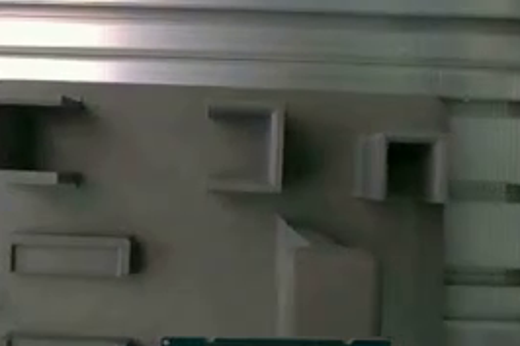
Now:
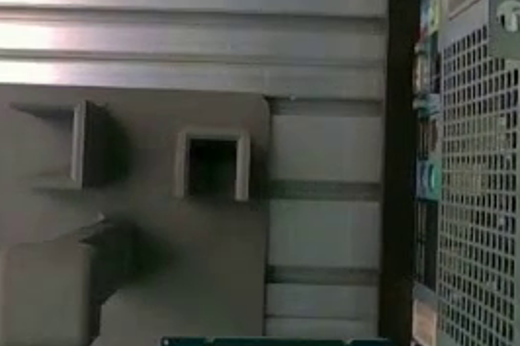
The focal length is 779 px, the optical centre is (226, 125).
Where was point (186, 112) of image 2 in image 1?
[363, 114]
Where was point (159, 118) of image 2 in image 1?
[341, 120]
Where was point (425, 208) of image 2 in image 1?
out of view
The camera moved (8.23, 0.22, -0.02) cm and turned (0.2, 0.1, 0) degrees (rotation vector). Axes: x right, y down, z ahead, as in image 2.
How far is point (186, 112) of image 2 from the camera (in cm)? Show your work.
In image 1: (363, 114)
Lens distortion: small
Without the rotation = (363, 114) rotated by (-0.2, -0.1, 0) degrees = (362, 117)
Parallax in x = 362 - 186 = 176 px
Pixels from centre = 362 - 226 = 136 px
Depth = (focal length * move right - pixels from centre * move ahead) / parallax = (779 * 8.23 - 136 * (-0.02)) / 176 = (6411.17 - (-2.72)) / 176 = 6413.89 / 176 = 36.4 cm
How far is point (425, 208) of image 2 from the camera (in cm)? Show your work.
In image 1: out of view, so can't triangulate
Depth ≈ 33.0 cm
